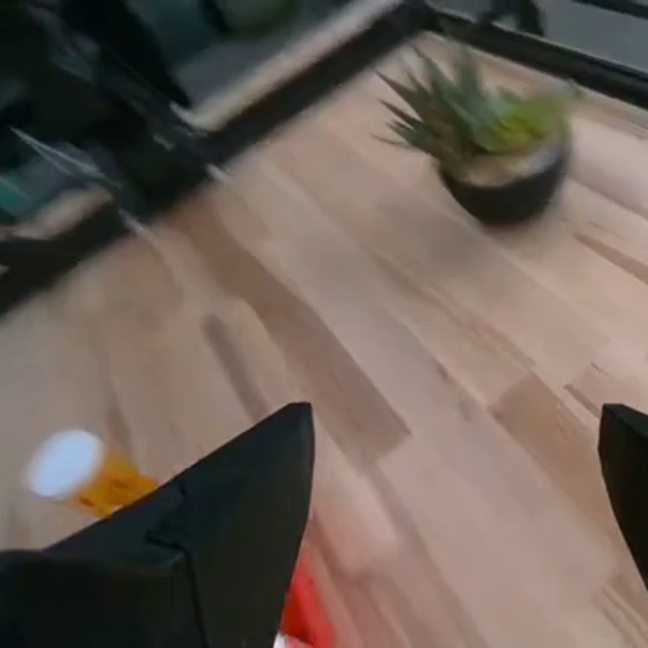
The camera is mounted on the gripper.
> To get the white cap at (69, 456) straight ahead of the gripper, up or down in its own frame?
The gripper should go down.
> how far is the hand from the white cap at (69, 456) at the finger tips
Something like 35.2 cm.
